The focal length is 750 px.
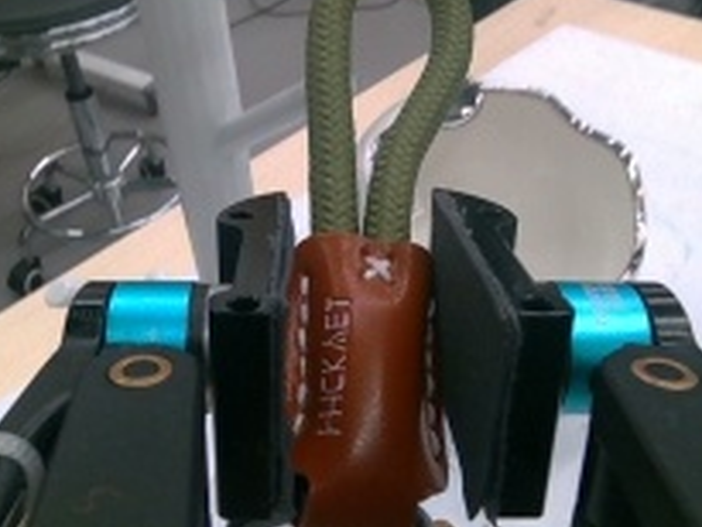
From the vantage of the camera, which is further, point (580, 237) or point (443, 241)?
point (580, 237)

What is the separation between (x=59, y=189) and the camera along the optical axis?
1.437 m

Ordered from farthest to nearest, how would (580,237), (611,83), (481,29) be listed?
(481,29) > (611,83) > (580,237)

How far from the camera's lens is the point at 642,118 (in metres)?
0.525

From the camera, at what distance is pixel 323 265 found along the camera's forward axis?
101 millimetres

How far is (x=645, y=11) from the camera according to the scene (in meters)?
0.662

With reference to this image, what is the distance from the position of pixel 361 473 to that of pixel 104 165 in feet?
4.304

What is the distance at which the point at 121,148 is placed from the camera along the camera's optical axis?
142.4 cm

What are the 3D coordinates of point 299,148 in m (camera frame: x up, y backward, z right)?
(0.081, -0.521, -0.037)

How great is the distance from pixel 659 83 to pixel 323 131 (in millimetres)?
512

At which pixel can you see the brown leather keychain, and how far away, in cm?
(357, 381), 9.6 cm

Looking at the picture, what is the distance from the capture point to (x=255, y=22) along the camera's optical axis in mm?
2076

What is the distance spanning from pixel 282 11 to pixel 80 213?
98.3 cm

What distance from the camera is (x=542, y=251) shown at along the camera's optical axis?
37.1 centimetres

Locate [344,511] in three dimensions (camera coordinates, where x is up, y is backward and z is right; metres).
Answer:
(-0.031, -0.093, -0.001)

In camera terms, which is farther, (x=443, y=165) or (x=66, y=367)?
(x=443, y=165)

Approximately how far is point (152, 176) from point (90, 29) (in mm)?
524

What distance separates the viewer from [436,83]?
4.79 inches
